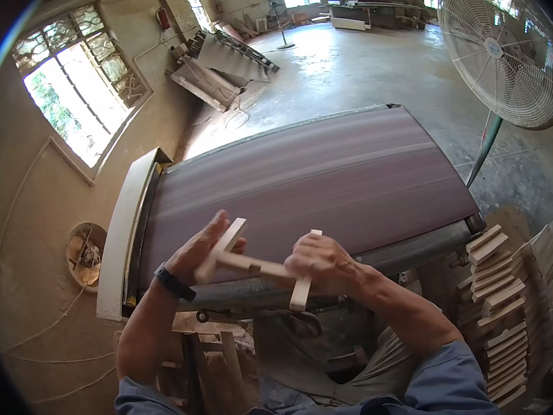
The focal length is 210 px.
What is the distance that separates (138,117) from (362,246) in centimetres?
249.8

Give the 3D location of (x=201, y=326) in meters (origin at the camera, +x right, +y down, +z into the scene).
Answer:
(-0.504, 0.776, 1.174)

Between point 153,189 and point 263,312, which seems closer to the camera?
point 263,312

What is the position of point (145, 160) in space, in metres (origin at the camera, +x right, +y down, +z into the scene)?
(-0.589, -0.210, 0.798)

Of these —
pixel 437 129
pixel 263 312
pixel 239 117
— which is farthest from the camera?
pixel 239 117

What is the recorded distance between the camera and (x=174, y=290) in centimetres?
26.5

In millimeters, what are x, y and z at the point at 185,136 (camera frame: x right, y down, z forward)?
(-1295, -996, 2692)

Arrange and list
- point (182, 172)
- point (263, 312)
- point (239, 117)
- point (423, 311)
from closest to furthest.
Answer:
1. point (423, 311)
2. point (263, 312)
3. point (182, 172)
4. point (239, 117)

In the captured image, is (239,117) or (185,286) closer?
(185,286)

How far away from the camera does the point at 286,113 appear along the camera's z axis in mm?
2270

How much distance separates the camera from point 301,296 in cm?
23.8

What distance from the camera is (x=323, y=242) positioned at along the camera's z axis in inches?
11.53

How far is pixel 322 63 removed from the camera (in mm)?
3090

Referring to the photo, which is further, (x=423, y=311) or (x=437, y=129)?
(x=437, y=129)

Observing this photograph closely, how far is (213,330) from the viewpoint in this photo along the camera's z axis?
45.58 inches

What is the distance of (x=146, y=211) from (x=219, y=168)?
1.050ft

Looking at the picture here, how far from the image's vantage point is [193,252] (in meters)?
0.281

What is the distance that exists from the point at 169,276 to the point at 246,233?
26.2 cm

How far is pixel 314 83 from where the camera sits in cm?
258.7

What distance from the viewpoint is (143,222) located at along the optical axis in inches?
24.71

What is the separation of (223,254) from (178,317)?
1.302 meters

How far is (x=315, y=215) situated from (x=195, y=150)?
7.509ft

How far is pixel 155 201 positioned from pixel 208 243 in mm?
529
